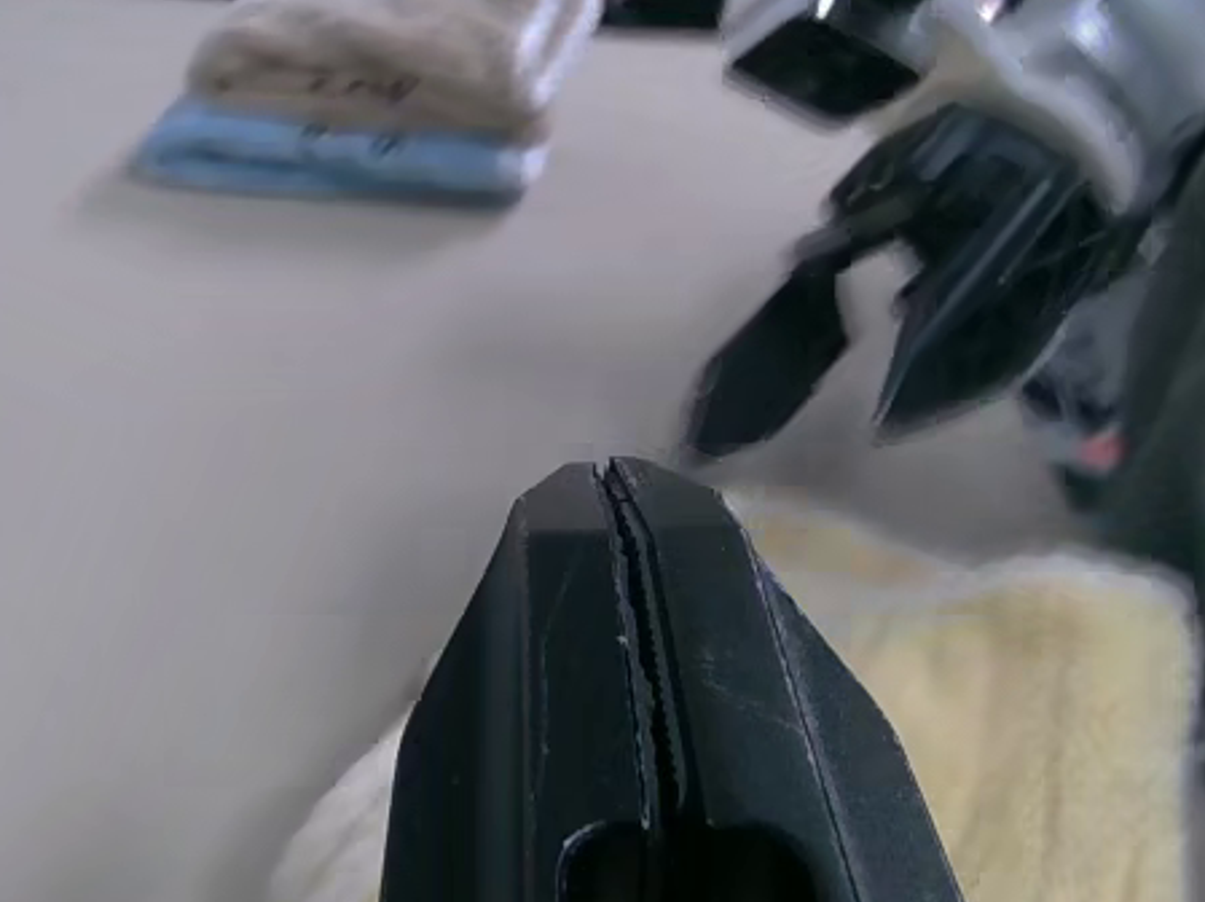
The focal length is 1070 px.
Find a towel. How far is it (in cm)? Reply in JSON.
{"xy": [409, 17], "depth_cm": 43.7}
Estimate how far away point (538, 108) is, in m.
0.44
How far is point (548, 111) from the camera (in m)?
0.45
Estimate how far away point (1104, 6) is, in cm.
26.9
